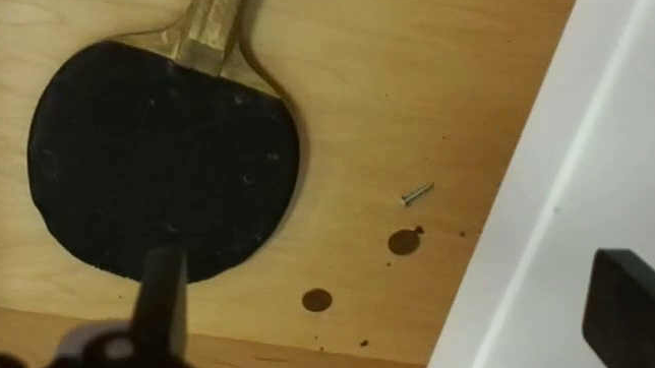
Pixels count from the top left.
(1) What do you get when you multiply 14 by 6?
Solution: Multiplying 14 by 6 gives 84.
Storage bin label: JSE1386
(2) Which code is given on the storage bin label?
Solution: JSE1386
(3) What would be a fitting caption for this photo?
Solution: A black paddle and a few small items lie on a pale wooden surface beside a white panel.
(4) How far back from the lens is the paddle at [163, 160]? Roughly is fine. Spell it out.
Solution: Forty-one centimetres
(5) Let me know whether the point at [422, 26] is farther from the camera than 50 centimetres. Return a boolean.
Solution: False
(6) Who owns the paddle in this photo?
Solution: The photo can't tell us that
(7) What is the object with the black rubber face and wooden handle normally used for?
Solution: Hitting a table tennis ball
